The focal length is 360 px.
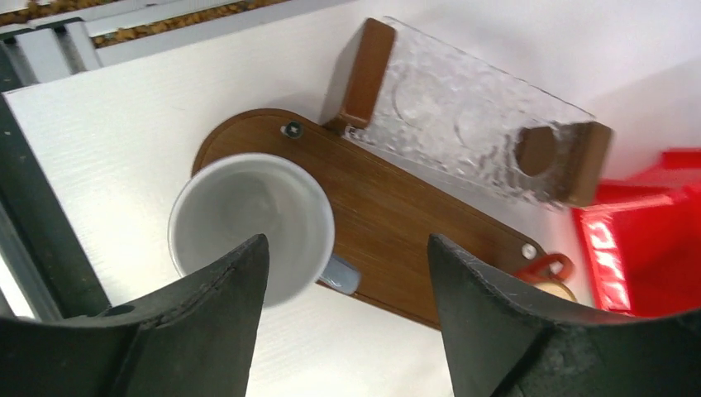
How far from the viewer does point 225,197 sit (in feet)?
0.740

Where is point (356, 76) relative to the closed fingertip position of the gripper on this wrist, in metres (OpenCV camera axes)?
(0.004, -0.085, 0.045)

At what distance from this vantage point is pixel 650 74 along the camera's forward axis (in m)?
0.352

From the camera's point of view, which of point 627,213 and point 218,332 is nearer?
point 218,332

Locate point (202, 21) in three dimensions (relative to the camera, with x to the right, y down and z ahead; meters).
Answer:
(-0.109, -0.130, 0.257)

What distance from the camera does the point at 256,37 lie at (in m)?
0.251

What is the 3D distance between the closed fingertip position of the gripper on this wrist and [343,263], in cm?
3.8

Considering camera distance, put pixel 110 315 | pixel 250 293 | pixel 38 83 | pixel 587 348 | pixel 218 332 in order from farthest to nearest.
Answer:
pixel 38 83 > pixel 250 293 > pixel 218 332 > pixel 110 315 > pixel 587 348

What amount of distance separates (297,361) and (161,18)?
275mm

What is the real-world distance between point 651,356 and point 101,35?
31.7 centimetres

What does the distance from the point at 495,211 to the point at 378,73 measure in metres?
0.181

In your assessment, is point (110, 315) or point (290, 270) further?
point (290, 270)

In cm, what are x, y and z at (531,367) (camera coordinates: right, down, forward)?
(3.3, 3.1, 6.4)

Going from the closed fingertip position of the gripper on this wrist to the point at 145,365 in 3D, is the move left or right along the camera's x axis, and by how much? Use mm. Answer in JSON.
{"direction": "left", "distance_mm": 34}

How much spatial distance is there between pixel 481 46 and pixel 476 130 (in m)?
0.114

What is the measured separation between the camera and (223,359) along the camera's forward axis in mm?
95

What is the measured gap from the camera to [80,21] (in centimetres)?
23.8

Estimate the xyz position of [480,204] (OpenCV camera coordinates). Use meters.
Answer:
(0.112, 0.004, 0.308)

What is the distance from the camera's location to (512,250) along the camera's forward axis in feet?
0.965

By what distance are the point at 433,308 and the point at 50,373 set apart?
0.265 metres

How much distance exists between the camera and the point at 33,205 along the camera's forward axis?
22.9cm

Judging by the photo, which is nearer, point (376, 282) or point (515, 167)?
point (515, 167)

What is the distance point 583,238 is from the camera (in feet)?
1.026

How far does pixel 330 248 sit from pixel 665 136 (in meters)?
0.402

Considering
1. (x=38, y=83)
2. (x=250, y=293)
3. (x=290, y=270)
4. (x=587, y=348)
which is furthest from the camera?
(x=38, y=83)

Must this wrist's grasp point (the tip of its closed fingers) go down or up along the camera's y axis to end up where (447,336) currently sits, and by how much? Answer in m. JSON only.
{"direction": "down", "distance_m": 0.028}

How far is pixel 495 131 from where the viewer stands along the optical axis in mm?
233
